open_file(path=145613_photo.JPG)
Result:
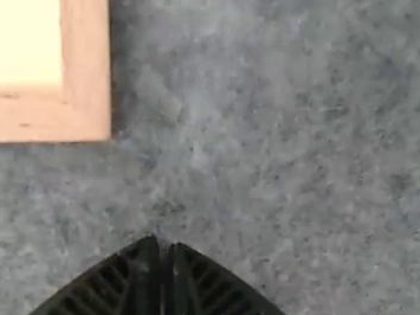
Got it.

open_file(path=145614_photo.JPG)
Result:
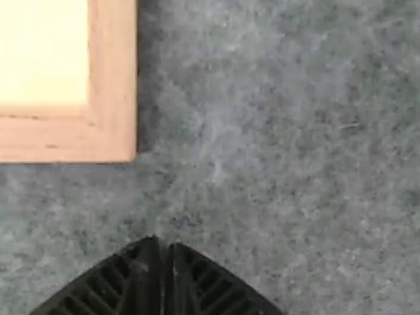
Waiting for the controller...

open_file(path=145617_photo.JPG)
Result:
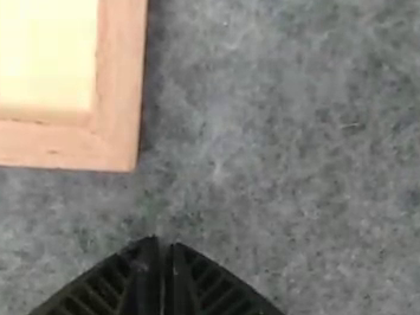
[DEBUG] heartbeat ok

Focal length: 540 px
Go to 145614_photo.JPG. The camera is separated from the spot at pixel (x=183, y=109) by 117 millimetres.
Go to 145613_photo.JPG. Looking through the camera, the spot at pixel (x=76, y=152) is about 114 millimetres away.
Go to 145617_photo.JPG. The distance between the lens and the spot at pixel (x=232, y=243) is 123 millimetres.
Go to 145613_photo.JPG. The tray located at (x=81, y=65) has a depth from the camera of 113 millimetres.
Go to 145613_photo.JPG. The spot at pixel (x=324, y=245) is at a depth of 128 millimetres.
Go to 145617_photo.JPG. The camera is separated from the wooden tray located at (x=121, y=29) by 109 millimetres.
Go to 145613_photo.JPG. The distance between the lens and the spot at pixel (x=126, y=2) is 113 millimetres.
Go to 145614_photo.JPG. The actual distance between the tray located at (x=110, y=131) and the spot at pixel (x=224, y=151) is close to 26 millimetres.
